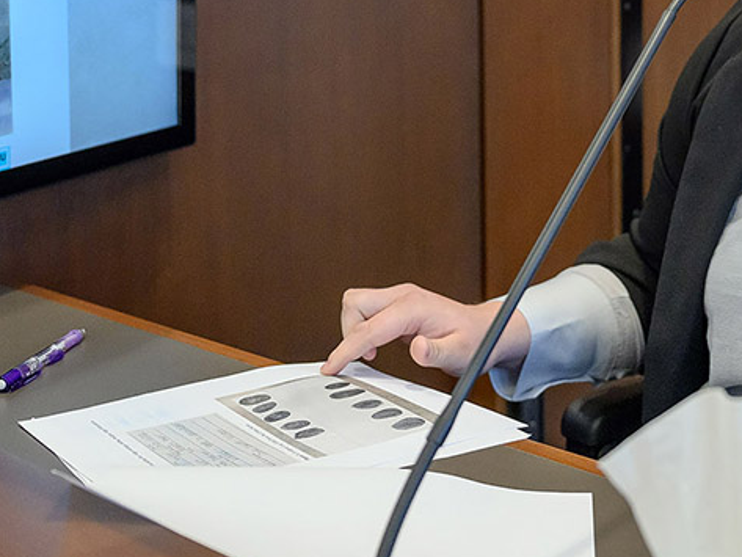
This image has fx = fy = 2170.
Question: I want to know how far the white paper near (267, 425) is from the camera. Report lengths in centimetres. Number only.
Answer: 130.8

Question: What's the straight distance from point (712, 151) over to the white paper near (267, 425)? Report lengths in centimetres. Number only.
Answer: 40.7

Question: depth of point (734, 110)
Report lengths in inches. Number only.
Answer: 61.2

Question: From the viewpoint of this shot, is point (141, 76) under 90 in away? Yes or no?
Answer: yes

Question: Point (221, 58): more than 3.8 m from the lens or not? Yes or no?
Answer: no

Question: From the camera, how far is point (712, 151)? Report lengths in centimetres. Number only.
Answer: 154.9

